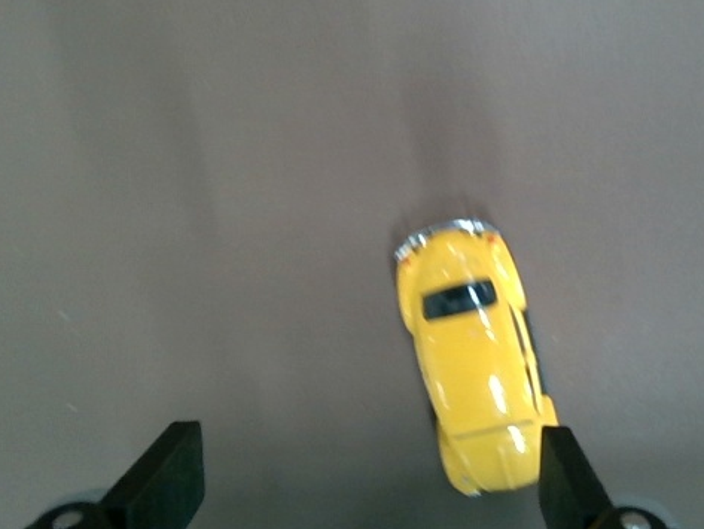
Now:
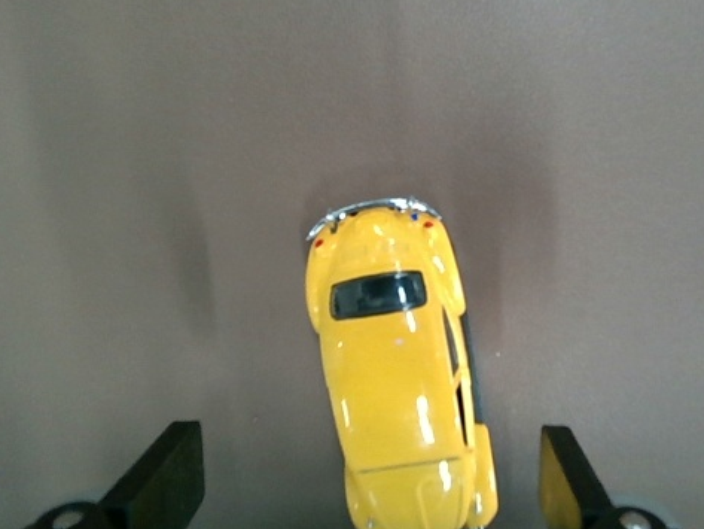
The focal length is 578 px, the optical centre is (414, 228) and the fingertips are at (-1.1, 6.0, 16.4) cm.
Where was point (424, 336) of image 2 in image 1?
[497, 328]
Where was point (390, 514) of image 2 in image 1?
[480, 471]
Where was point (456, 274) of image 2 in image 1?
[516, 277]
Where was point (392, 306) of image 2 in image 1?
[468, 306]
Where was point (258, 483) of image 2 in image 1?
[369, 455]
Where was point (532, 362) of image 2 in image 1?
[582, 343]
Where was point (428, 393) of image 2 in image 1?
[501, 373]
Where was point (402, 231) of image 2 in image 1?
[471, 247]
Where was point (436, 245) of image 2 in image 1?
[499, 255]
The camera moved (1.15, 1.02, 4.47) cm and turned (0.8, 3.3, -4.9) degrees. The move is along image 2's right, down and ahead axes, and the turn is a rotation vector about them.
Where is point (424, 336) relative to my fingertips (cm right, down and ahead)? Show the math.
In image 1: (497, 328)
Lens distortion: small
With the camera's turn undone = (497, 328) rotated by (-0.8, -3.3, 4.9) degrees = (454, 341)
Disparity in x = 454 - 424 = 30 px
Pixels from centre = 454 - 414 = 40 px
Depth = (focal length * move right - pixels from centre * move ahead) / disparity = (578 * 1.15 - 40 * 4.47) / 30 = (664.7 - 178.8) / 30 = 485.9 / 30 = 16.2 cm
Right of the camera = (x - centre x) * depth / focal length = (424 - 414) * 16.2 / 578 = 0.3 cm
Down from the camera = (y - centre y) * depth / focal length = (336 - 228) * 16.2 / 578 = 3.0 cm
Offset = (right, down, depth) - fingertips = (0.3, 3.0, 16.2) - (-1.1, 6.0, 16.4) = (1.4, -3.0, -0.2) cm
Is that point where the fingertips would close? no
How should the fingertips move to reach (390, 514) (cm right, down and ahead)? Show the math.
In image 1: (480, 471)
Lens distortion: small
With the camera's turn undone = (480, 471) rotated by (-0.8, -3.3, 4.9) degrees = (425, 483)
Disparity in x = 425 - 390 = 35 px
Pixels from centre = 425 - 414 = 11 px
Depth = (focal length * move right - pixels from centre * move ahead) / disparity = (578 * 1.15 - 11 * 4.47) / 35 = (664.7 - 49.17) / 35 = 615.53 / 35 = 17.6 cm
Right of the camera = (x - centre x) * depth / focal length = (390 - 414) * 17.6 / 578 = -0.7 cm
Down from the camera = (y - centre y) * depth / focal length = (514 - 228) * 17.6 / 578 = 8.7 cm
Offset = (right, down, depth) - fingertips = (-0.7, 8.7, 17.6) - (-1.1, 6.0, 16.4) = (0.4, 2.7, 1.2) cm
Is that point where the fingertips would close? no
